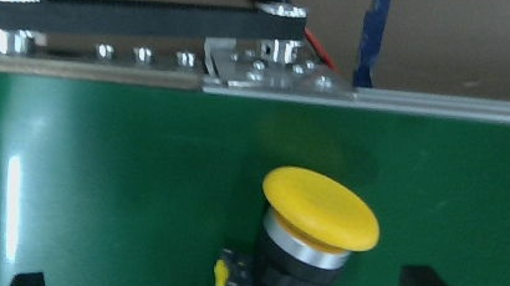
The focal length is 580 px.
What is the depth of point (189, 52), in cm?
20.6
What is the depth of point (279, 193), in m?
0.196
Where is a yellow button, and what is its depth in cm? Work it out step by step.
Location: (322, 210)
Edge pixels: (264, 182), (377, 239)
Size in the image = √((377 − 264)² + (239 − 182)²) = 127 px
True size ≈ 4.1 cm
Depth = focal length × true size / size in the image = 580 × 4.1 / 127 = 18.7 cm
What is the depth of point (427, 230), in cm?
21.0
